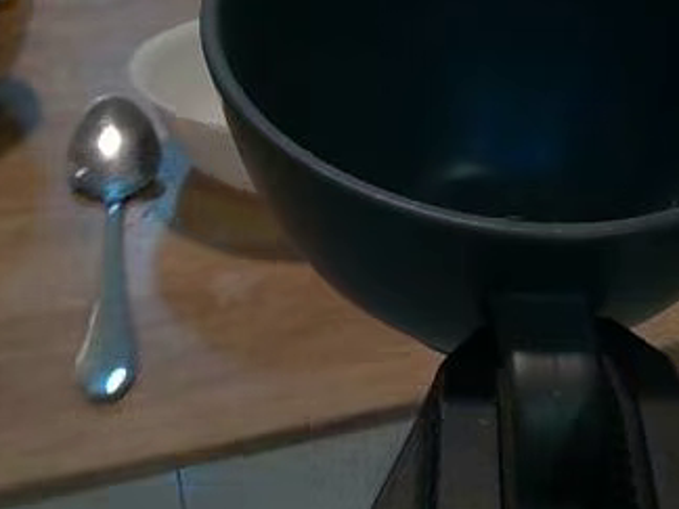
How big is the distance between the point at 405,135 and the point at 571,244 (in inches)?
3.35

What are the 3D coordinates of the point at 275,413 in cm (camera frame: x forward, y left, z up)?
(28.5, 2.0, -5.2)

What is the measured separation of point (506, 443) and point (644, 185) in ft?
0.321

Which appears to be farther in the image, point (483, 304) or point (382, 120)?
point (382, 120)

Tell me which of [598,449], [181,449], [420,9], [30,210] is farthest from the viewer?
[30,210]

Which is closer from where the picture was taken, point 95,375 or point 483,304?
point 483,304

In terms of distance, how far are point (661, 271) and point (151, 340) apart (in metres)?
0.240

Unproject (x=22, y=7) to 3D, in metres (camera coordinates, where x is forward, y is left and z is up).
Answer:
(0.440, 0.154, 0.121)

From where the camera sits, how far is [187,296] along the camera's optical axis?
335 millimetres

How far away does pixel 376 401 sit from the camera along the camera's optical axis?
0.291m

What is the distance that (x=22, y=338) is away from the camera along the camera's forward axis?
0.313 meters

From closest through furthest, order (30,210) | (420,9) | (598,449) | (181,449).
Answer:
1. (598,449)
2. (420,9)
3. (181,449)
4. (30,210)

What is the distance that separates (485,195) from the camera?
179mm

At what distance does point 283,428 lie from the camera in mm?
280

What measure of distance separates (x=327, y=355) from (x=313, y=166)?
0.216 m

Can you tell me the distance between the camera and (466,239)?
0.094 m

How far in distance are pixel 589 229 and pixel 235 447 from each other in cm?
20.4

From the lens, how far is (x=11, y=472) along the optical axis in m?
0.264

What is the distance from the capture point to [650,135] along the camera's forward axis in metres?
0.156

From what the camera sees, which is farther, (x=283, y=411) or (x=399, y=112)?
(x=283, y=411)

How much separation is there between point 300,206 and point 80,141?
13.57 inches

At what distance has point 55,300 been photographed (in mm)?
332

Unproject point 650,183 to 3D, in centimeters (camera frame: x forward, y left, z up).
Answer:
(15.8, -5.9, 1.3)
